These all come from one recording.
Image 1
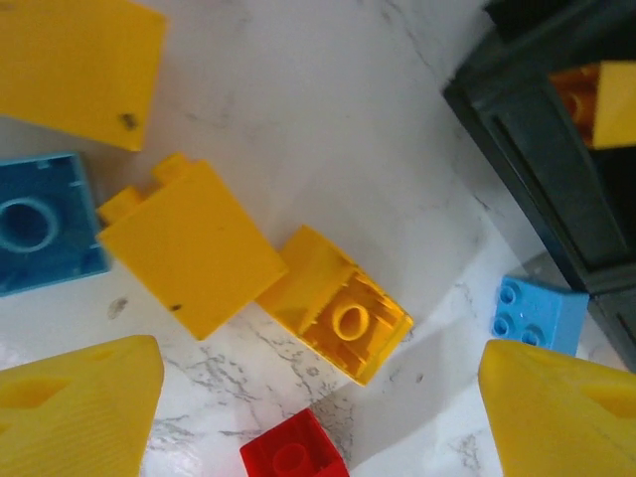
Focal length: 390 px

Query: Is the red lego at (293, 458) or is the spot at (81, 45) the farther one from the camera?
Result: the red lego at (293, 458)
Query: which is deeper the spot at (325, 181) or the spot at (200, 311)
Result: the spot at (325, 181)
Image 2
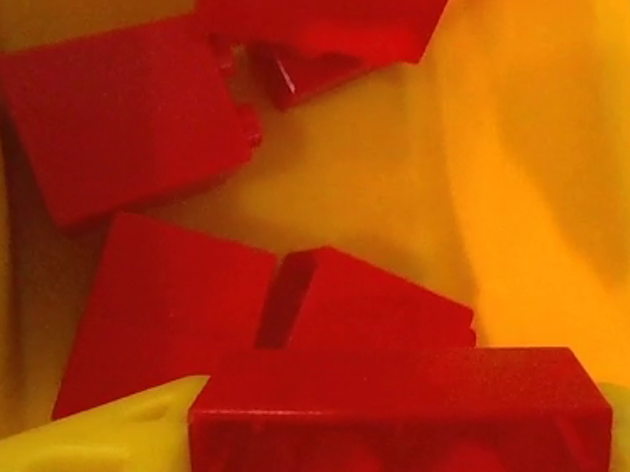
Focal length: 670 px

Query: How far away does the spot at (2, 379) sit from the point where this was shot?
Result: 124 millimetres
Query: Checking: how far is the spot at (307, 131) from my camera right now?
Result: 170 millimetres
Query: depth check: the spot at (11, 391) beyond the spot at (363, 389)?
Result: yep
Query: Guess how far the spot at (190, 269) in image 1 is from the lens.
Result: 100 millimetres
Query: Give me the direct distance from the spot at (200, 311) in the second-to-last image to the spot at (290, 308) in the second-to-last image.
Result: 33 millimetres
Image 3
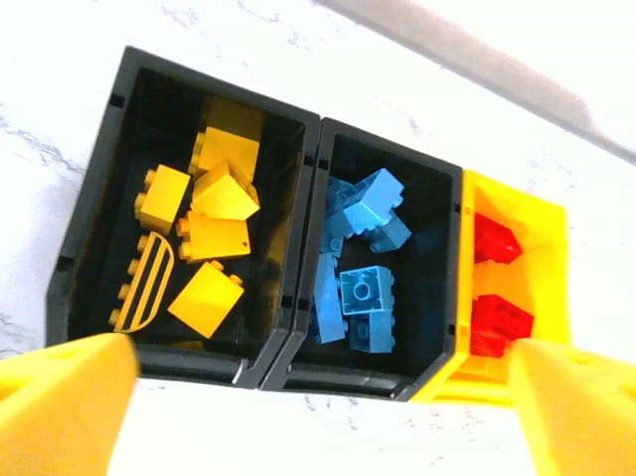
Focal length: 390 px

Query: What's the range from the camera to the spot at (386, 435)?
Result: 317 millimetres
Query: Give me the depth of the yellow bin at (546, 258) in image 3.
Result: 341 millimetres
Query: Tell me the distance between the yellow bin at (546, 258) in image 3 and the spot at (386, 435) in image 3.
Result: 207 millimetres
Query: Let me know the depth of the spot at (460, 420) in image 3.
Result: 349 millimetres
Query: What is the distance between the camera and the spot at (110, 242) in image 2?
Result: 127 millimetres
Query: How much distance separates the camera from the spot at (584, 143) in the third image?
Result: 508 millimetres
